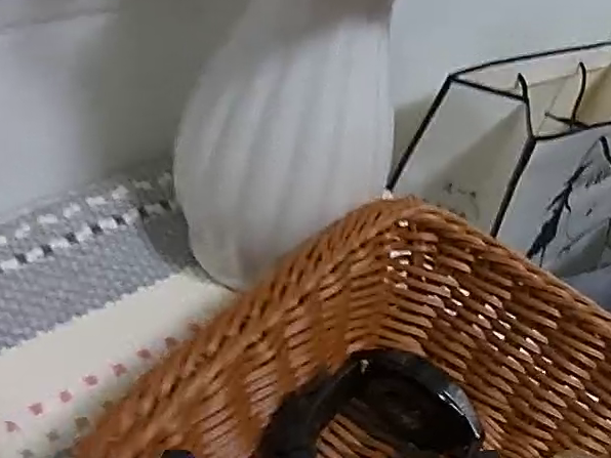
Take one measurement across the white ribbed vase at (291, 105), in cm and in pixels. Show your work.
Real size ≈ 8.0 cm
Edges: (195, 84), (394, 128)
Size in the image = sqrt((394 - 195)^2 + (128 - 84)^2) = 204 px
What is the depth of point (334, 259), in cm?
22.4
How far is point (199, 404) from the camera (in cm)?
18.4
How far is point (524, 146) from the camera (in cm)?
39.3
